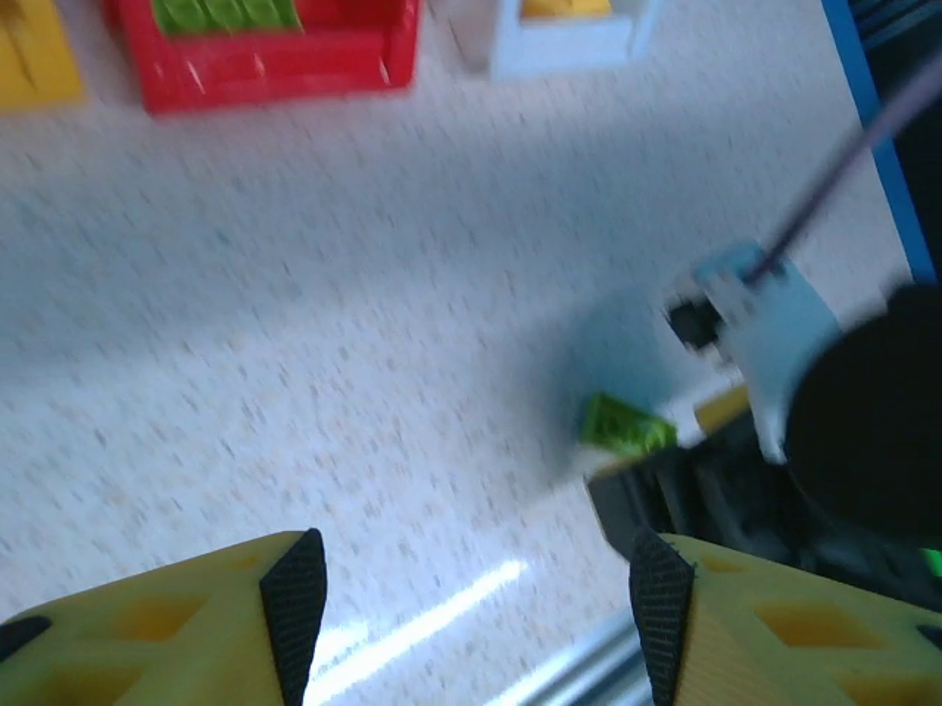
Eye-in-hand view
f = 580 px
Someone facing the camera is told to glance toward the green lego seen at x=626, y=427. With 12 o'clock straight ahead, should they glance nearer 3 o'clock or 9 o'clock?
9 o'clock
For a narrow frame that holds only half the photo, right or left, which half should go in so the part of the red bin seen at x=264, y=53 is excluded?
right
